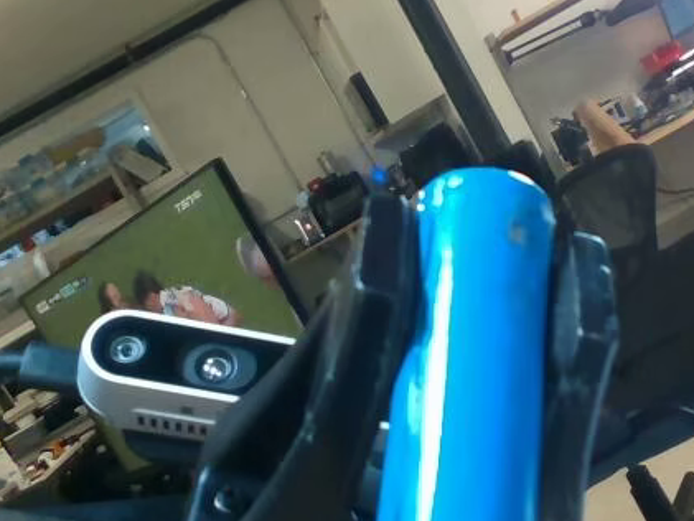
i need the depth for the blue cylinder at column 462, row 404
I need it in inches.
4.2 inches
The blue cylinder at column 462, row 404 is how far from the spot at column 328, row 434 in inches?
1.1 inches
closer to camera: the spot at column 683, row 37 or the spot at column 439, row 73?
the spot at column 683, row 37
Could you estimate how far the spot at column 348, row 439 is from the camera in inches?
5.1 inches
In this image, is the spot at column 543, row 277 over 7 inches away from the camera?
no
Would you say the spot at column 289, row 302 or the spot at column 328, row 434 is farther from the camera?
the spot at column 289, row 302
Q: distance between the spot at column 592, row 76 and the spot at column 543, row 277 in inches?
163.8 inches
